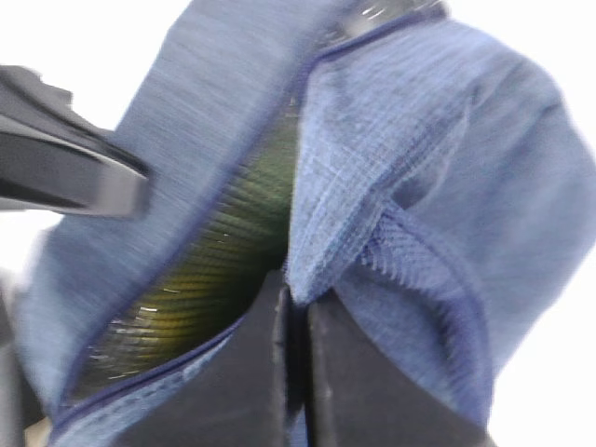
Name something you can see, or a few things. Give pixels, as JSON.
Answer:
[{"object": "yellow-green sheen", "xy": [214, 269]}]

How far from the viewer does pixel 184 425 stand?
0.059 metres

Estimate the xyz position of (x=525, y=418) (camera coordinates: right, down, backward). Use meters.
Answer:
(0.125, 0.117, -0.255)

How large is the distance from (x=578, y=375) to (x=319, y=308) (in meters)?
0.224

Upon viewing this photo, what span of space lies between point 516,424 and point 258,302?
0.227 m

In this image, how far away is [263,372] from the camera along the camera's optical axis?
0.074 m

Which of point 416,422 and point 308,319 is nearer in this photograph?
point 416,422

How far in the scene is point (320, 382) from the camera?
0.072 metres

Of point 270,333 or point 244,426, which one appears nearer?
point 244,426

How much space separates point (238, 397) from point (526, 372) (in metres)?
0.249

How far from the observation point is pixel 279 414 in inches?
2.48

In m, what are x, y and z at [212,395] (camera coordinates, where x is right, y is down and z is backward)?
(-0.013, 0.028, -0.068)

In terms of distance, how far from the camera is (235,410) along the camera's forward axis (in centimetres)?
6.3

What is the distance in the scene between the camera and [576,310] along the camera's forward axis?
0.261 m

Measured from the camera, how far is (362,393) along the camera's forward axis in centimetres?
6.8

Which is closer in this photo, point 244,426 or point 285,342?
point 244,426

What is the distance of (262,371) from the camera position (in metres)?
0.074
